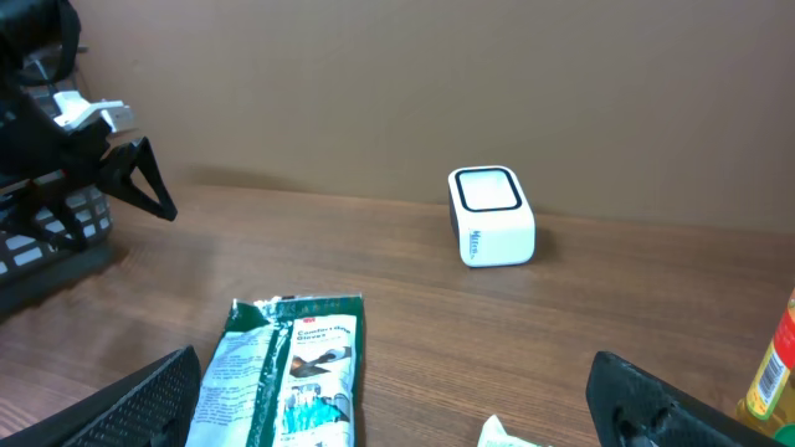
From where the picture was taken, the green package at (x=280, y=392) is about 12 inches away.
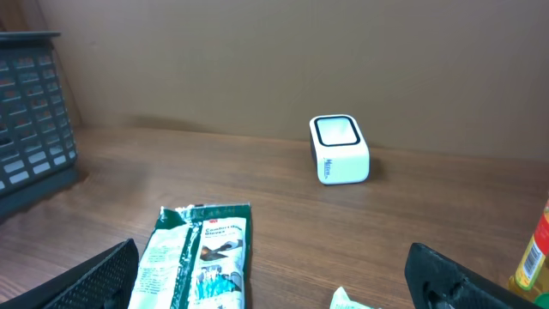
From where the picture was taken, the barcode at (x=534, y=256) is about 9 inches away.
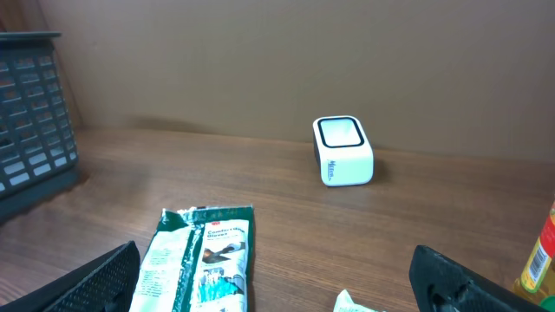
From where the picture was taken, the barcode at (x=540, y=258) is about 9 inches away.
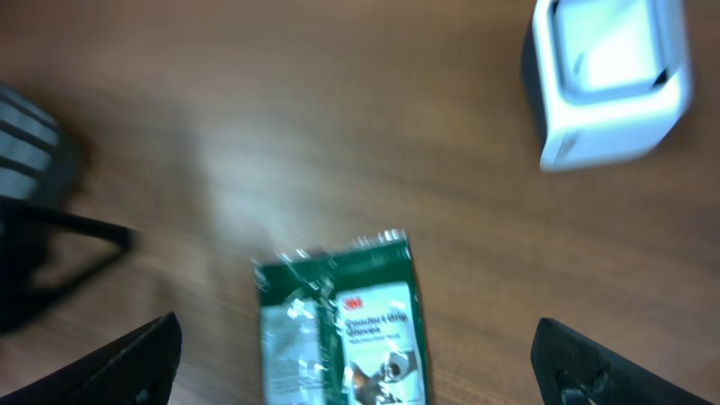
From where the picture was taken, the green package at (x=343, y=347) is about 11 inches away.
